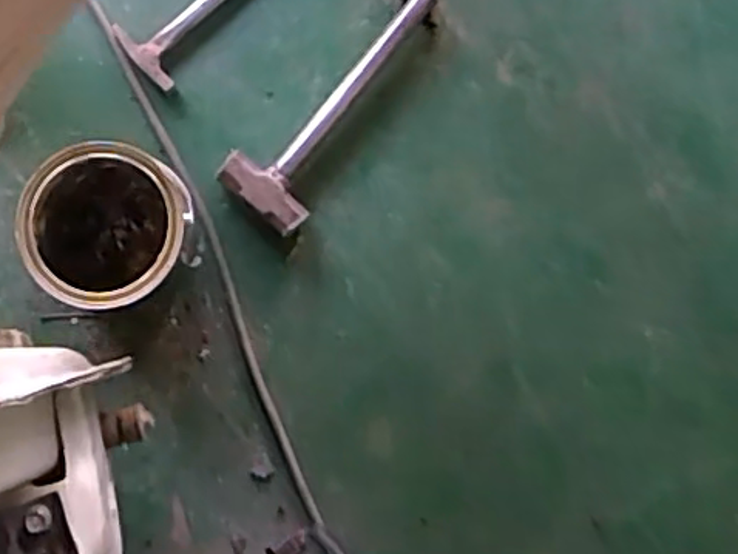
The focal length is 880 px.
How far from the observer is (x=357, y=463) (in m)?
1.00

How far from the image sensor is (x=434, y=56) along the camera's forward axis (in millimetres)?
1036

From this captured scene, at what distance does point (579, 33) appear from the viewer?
1050mm

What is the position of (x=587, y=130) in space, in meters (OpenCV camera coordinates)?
(0.247, -0.172, 1.047)

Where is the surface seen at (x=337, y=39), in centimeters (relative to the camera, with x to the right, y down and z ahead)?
(-3.7, -27.8, 101.0)

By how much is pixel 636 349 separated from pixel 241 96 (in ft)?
1.74

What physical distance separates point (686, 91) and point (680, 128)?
4.4 centimetres

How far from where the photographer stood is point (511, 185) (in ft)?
3.40

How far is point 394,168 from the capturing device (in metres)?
1.01

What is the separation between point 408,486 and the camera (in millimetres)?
1004

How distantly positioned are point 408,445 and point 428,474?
3.7 cm

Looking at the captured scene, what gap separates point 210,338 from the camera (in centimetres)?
98.7

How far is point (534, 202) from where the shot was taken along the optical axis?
1035 millimetres

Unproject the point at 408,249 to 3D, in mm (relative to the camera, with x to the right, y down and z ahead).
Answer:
(41, -33, 1003)

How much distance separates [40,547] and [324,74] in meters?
0.70

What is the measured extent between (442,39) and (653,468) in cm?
53.7

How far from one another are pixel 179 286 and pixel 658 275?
540 mm

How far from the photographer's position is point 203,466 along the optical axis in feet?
3.26
